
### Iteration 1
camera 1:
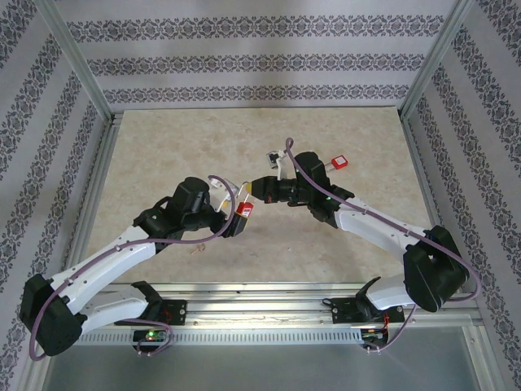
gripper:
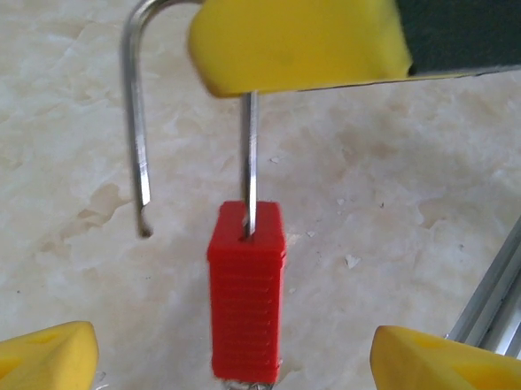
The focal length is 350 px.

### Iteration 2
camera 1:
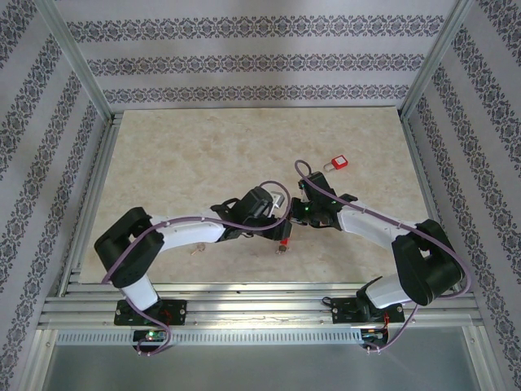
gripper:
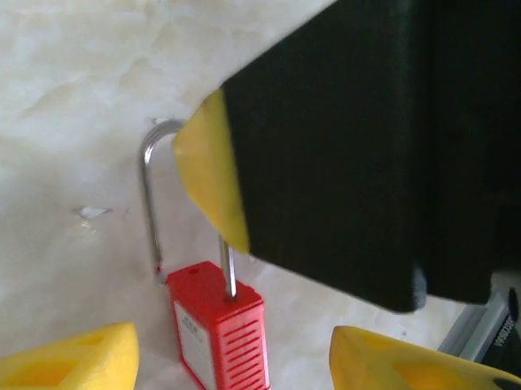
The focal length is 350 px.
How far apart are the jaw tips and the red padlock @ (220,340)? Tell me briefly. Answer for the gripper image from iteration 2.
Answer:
About 0.019 metres.

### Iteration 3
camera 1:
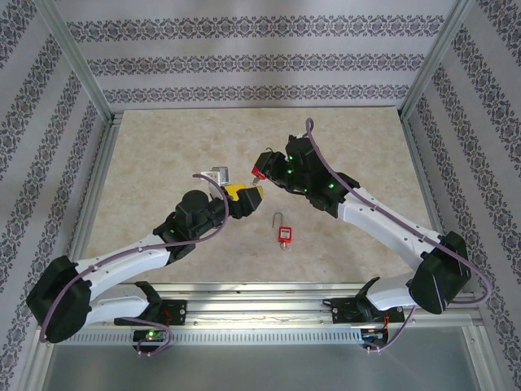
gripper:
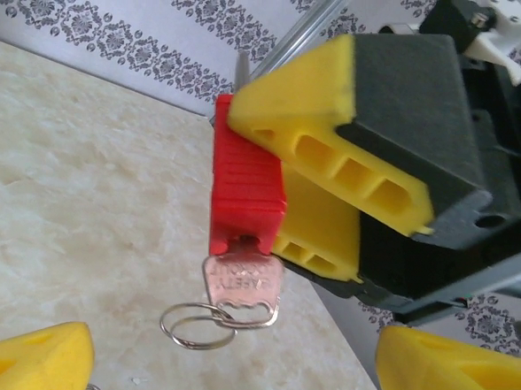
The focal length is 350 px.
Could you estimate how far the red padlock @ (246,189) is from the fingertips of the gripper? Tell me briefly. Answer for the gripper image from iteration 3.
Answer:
Estimated at 0.041 metres.
